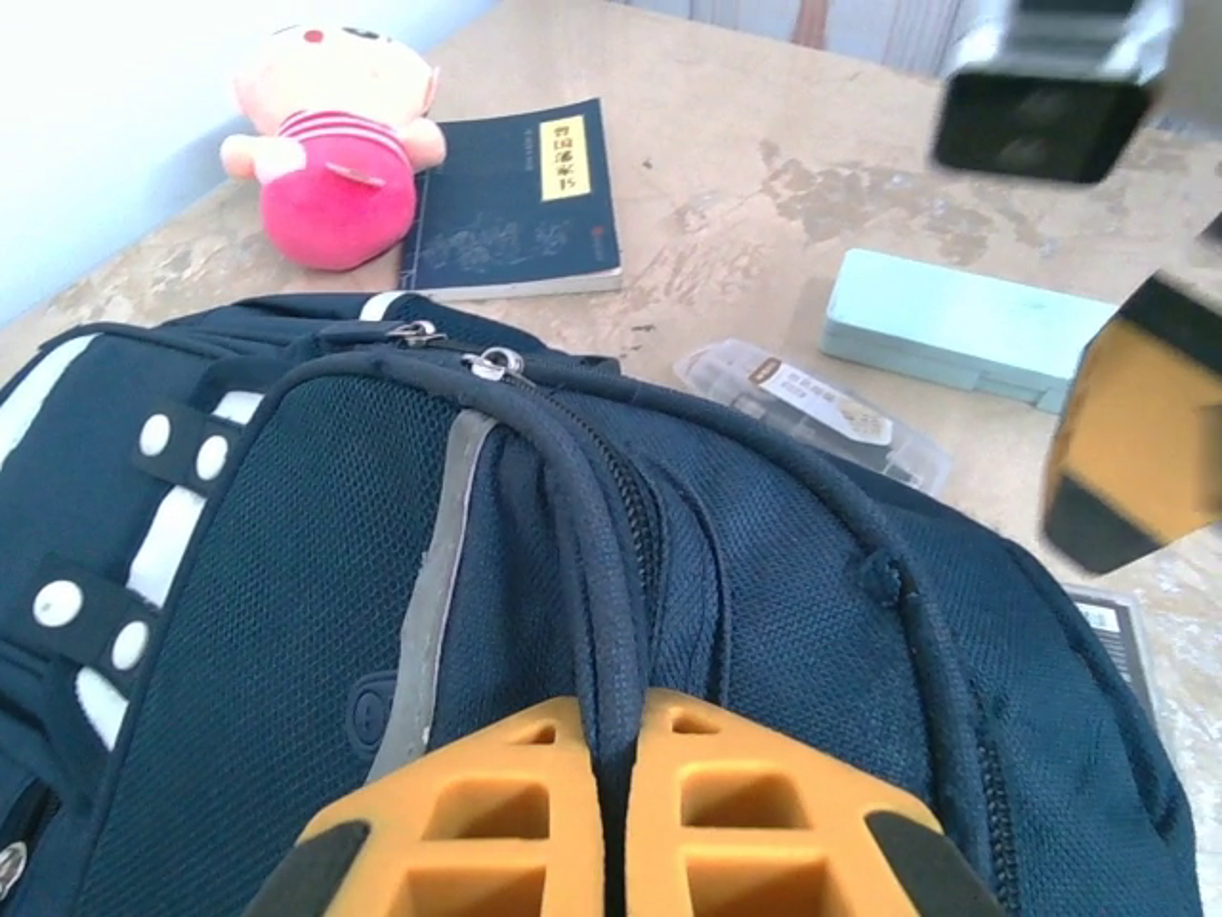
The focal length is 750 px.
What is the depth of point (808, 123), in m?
0.545
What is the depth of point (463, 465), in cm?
12.2
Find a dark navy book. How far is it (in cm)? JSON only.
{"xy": [516, 214], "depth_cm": 47.2}
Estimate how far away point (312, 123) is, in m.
0.419
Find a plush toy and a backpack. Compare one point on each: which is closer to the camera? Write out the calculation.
Plush toy: at (337, 100), depth ≈ 43.7 cm
Backpack: at (319, 533), depth ≈ 12.8 cm
Compare the depths: 12.8 < 43.7
Closer: backpack
